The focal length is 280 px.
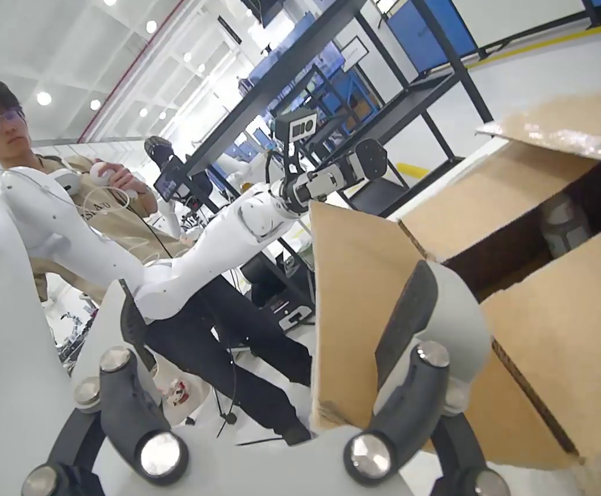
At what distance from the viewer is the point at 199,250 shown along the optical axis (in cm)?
58.4

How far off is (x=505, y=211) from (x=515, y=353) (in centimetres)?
14.7

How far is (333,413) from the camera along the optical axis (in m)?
0.127

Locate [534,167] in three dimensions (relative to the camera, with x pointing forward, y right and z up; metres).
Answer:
(0.276, 0.226, 0.076)

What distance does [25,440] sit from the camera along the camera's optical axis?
26.8 cm

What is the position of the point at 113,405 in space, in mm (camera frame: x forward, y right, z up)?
(65, -46, -39)

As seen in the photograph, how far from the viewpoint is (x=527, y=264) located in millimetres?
359

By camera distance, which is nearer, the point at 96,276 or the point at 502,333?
the point at 502,333

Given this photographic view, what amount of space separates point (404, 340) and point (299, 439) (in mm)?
1357

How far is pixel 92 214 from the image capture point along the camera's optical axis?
2.639 ft

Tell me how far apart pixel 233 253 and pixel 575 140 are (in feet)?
1.689

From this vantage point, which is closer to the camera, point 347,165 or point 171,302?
point 347,165

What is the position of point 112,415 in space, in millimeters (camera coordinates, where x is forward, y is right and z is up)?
(63, -45, -41)

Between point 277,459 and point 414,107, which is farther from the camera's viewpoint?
point 414,107

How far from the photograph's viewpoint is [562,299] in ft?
0.570

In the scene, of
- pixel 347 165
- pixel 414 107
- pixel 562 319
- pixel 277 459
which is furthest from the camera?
pixel 414 107

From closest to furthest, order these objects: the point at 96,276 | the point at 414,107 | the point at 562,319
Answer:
the point at 562,319
the point at 96,276
the point at 414,107

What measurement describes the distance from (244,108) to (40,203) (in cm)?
56.8

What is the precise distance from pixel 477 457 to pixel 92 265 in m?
0.645

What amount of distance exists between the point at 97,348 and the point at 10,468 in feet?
1.206

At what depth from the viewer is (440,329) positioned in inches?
3.05

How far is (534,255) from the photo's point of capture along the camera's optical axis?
35.0cm

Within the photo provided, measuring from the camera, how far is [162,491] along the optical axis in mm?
53
